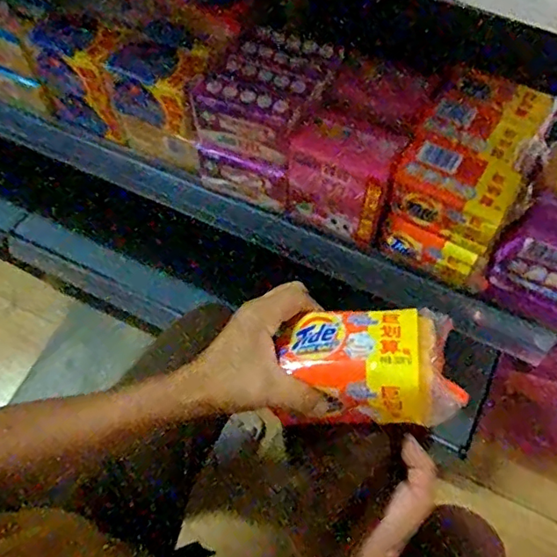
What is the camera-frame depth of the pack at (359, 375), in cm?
39.3
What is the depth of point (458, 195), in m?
0.52
